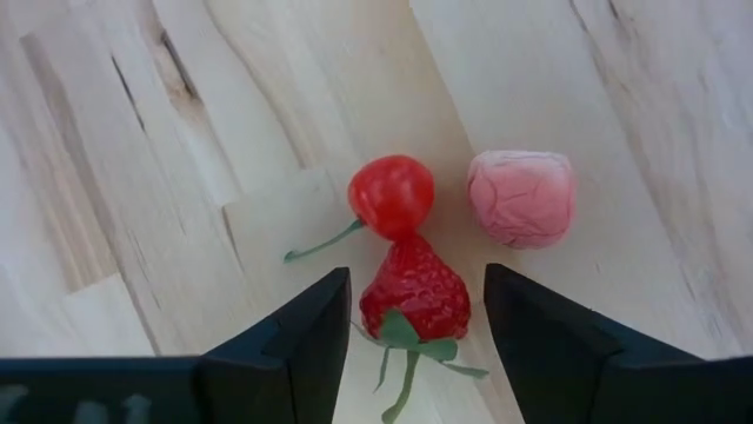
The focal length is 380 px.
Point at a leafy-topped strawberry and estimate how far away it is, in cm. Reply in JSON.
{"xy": [414, 299], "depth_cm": 9.7}
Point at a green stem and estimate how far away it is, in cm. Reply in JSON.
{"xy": [294, 254], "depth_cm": 12.9}
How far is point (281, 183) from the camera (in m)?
0.13
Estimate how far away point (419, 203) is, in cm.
10.6
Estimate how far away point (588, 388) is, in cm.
6.0
